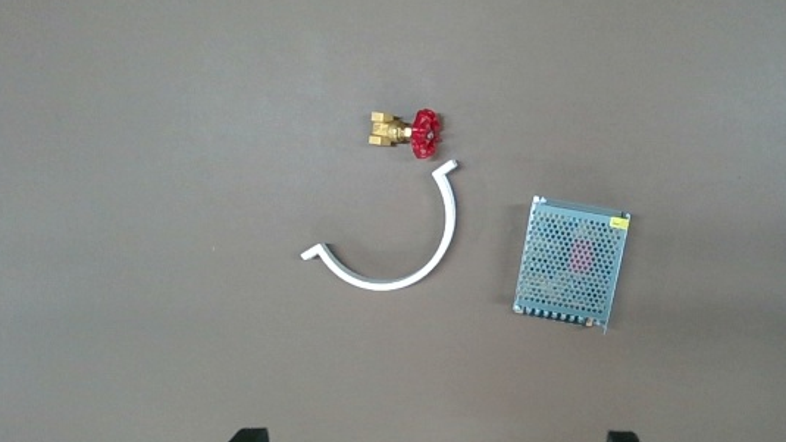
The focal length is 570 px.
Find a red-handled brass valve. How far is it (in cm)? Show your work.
Pixel: (388, 131)
Edge pixels: (372, 133), (440, 133)
Span in the image = 440 - 372 = 68 px
Actual span ≈ 7.2 cm
Depth = focal length × actual span / span in the image = 570 × 7.2 / 68 = 60.4 cm
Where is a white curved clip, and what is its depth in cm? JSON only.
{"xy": [319, 251], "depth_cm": 62.2}
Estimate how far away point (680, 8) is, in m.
0.58
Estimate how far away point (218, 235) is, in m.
0.65
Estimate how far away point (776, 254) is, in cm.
61.1
